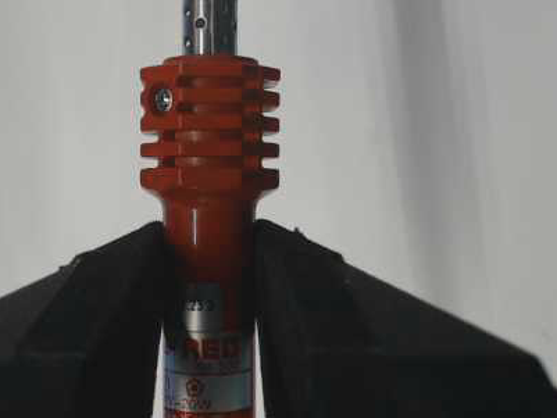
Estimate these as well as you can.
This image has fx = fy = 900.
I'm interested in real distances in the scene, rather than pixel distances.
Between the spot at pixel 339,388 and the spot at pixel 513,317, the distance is 210 millimetres.
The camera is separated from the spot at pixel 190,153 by 152 millimetres.
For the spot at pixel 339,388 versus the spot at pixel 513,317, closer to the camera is the spot at pixel 339,388.
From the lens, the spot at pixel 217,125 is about 152 millimetres away.
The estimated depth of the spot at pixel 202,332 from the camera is 154 millimetres.
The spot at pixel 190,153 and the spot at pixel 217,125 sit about 6 millimetres from each other.
